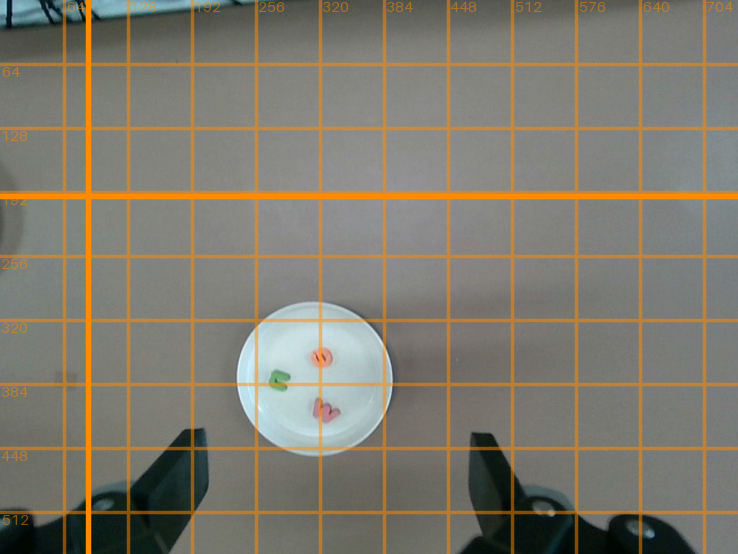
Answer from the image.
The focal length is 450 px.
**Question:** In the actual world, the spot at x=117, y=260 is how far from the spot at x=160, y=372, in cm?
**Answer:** approximately 15.9 centimetres

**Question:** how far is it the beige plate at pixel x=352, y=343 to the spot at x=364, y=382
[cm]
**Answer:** approximately 5.4 centimetres

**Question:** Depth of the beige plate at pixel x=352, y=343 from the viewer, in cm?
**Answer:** approximately 57.6 centimetres

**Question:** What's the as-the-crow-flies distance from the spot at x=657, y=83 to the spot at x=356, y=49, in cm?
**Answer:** approximately 37.6 centimetres

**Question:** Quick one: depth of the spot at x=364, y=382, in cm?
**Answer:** approximately 57.8 centimetres

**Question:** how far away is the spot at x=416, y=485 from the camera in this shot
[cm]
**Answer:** approximately 58.9 centimetres

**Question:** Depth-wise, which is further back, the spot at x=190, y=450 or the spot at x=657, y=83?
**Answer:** the spot at x=657, y=83

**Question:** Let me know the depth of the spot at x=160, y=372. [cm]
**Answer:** approximately 59.4 centimetres

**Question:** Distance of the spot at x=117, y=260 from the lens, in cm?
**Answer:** approximately 58.6 centimetres

